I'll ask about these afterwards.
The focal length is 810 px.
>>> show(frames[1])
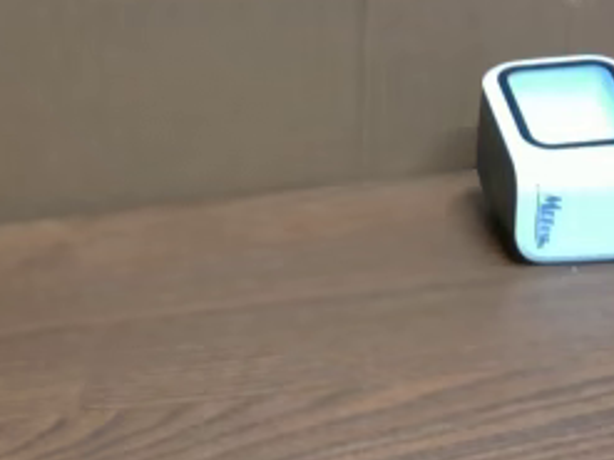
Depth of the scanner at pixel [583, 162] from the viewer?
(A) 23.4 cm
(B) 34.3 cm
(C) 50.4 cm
(C) 50.4 cm
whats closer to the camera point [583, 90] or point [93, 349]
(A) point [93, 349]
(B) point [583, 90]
(A) point [93, 349]
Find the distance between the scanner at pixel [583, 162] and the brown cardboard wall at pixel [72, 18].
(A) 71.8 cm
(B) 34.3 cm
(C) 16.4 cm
(B) 34.3 cm
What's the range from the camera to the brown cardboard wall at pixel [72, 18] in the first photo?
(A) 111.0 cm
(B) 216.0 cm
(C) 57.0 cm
(C) 57.0 cm
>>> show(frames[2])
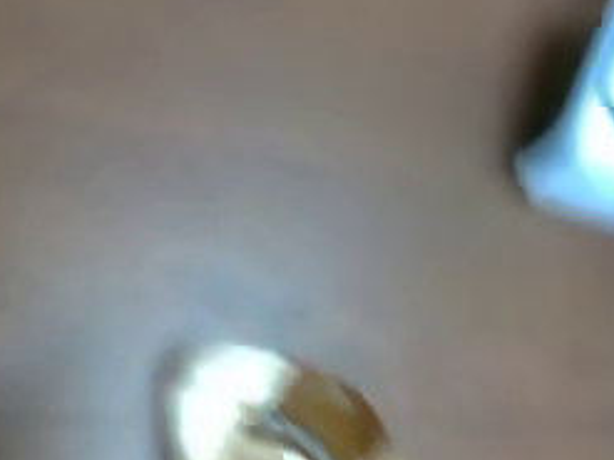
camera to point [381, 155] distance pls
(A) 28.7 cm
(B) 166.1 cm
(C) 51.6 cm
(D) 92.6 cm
(C) 51.6 cm
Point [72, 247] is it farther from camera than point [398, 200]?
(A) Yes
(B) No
(B) No
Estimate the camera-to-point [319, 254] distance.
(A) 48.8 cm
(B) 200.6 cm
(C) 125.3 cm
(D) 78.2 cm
(A) 48.8 cm
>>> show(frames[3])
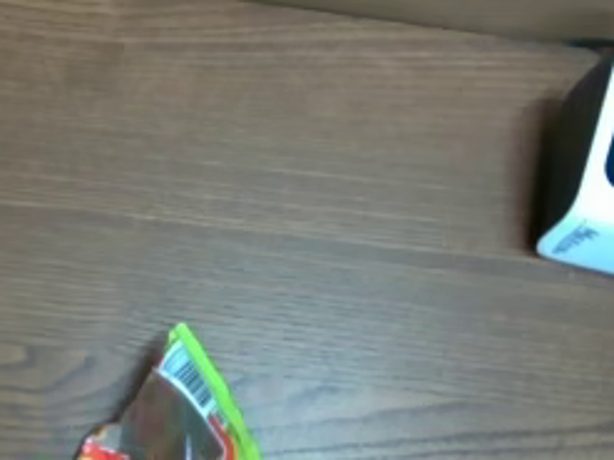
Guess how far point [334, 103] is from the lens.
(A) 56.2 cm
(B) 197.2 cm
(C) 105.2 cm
(A) 56.2 cm
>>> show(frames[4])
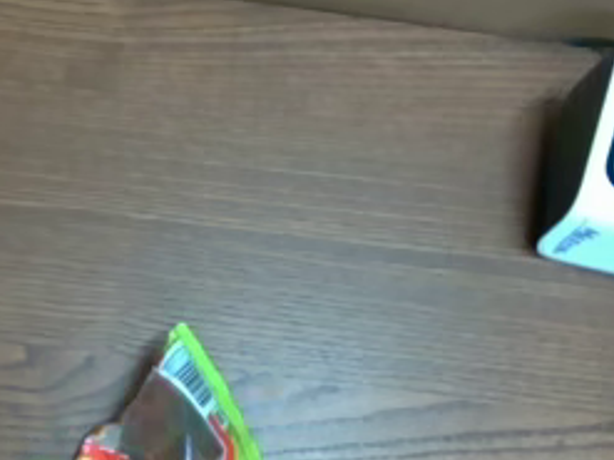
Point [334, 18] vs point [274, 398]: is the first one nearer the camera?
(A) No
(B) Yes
(A) No
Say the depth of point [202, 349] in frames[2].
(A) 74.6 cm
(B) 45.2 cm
(B) 45.2 cm
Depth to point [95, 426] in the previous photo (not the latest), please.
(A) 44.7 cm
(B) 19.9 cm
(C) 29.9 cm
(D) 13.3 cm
(A) 44.7 cm
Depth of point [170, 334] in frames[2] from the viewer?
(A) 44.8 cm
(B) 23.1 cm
(A) 44.8 cm
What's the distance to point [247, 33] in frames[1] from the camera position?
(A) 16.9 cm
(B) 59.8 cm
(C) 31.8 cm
(B) 59.8 cm
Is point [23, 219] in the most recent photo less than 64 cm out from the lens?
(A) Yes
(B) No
(A) Yes
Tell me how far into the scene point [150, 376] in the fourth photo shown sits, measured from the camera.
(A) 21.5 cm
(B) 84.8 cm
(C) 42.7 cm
(C) 42.7 cm
